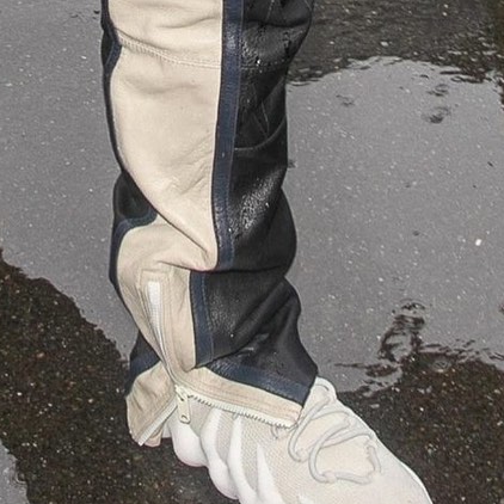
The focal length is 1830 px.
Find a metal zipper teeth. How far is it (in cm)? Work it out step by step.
Position in the image: (219, 404)
Edges: (174, 392), (292, 426)
Span in the image = √((292 - 174)² + (426 - 392)²) = 123 px
True span ≈ 10.5 cm
Distance = focal length × true span / span in the image = 1830 × 10.5 / 123 = 156.2 cm
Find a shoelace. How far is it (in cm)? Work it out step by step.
Position in the image: (331, 441)
Edges: (297, 422), (379, 471)
Span in the image = √((379 - 297)² + (471 - 422)²) = 96 px
True span ≈ 8.2 cm
Distance = focal length × true span / span in the image = 1830 × 8.2 / 96 = 156.3 cm
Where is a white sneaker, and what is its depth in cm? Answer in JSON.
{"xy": [308, 475], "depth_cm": 155.4}
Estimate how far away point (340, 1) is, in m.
2.179
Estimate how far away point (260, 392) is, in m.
1.550
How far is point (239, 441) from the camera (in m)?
1.573
